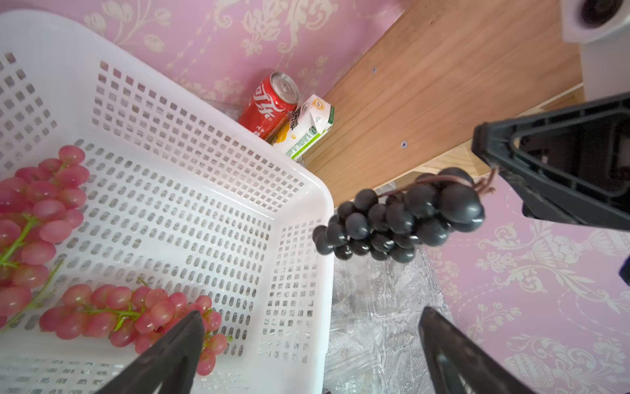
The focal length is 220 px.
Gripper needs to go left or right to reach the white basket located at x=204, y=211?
Left.
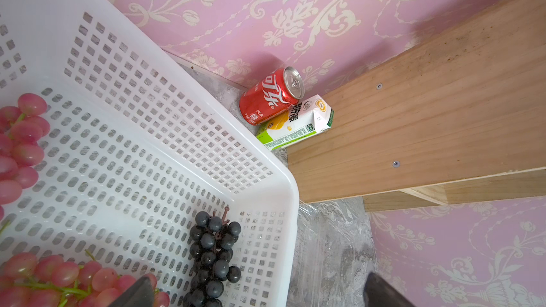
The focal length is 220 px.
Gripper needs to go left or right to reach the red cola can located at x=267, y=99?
Right.
